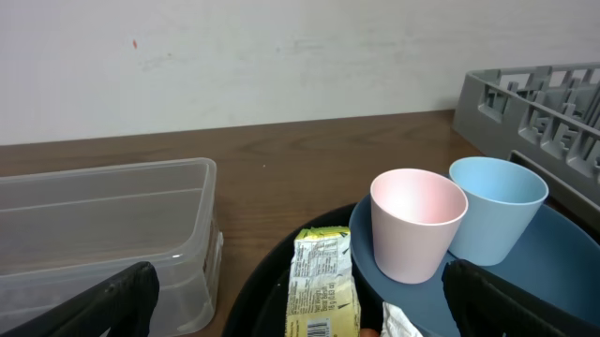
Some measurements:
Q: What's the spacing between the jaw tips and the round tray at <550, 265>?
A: Something like 28.4 centimeters.
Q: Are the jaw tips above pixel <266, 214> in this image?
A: Nope.
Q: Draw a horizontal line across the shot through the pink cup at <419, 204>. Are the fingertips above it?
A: Nope.
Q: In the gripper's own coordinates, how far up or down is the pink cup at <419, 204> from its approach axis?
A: Move 8.3 centimeters down.
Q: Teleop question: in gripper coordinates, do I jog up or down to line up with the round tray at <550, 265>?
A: It's down in the gripper's frame.
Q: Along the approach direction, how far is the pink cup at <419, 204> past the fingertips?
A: 17.1 centimeters more.
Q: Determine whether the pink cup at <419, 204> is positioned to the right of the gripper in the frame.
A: yep
